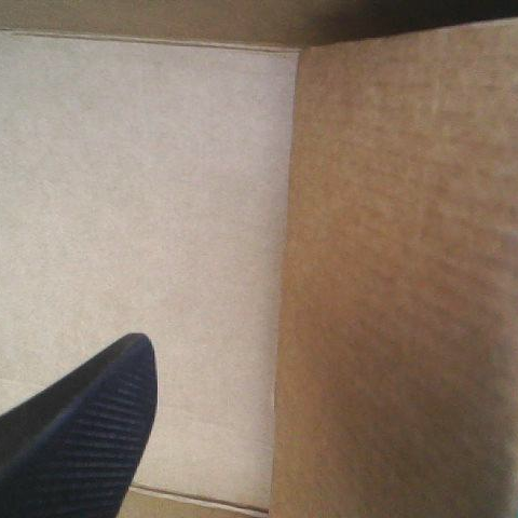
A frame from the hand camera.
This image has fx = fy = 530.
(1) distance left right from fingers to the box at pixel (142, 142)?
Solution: Left by 7.0 cm.
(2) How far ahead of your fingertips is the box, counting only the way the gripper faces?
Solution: Roughly 10.2 cm.
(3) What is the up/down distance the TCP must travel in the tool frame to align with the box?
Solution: Up by 3.3 cm.
